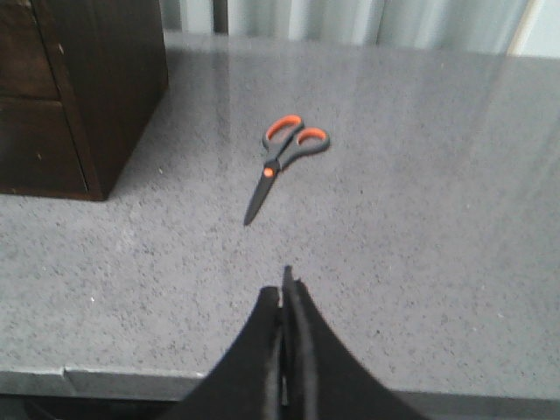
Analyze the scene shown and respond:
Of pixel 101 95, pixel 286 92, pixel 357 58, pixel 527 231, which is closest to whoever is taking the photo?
pixel 101 95

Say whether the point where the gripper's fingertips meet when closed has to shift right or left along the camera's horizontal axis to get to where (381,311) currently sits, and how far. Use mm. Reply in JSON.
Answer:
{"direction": "right", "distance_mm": 84}

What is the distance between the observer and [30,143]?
0.378m

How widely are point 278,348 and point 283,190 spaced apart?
378mm

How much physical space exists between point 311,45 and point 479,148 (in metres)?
0.345

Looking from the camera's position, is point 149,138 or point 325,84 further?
point 325,84

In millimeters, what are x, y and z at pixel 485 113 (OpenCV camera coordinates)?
(294, -122, 613)

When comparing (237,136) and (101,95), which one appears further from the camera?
(237,136)

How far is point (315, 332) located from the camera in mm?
87

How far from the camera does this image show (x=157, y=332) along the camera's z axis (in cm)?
33.0

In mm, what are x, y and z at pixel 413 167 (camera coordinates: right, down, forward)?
(160, -38, 509)

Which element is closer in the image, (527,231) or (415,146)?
(527,231)

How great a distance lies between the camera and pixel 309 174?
0.485 meters

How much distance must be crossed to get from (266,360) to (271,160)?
0.417m

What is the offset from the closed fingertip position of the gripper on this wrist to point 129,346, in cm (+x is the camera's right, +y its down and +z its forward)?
(-11.2, 7.6, 20.4)

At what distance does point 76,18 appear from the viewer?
0.336 m

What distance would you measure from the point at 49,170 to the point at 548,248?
482 millimetres

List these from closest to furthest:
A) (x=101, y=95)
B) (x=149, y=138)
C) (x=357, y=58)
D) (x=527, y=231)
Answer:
(x=101, y=95), (x=527, y=231), (x=149, y=138), (x=357, y=58)

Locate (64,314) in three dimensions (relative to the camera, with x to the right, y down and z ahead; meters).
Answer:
(-0.165, 0.089, 0.337)

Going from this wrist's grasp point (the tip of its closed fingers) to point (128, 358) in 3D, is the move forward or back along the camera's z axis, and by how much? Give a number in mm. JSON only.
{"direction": "forward", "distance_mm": 197}

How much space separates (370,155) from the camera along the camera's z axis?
52.0 cm

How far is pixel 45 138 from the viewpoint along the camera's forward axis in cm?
37.3

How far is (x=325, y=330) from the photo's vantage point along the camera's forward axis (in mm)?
88

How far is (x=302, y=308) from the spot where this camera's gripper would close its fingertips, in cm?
2.1

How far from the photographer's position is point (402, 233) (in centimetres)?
42.7

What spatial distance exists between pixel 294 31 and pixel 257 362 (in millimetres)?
751

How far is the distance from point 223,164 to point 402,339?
263mm
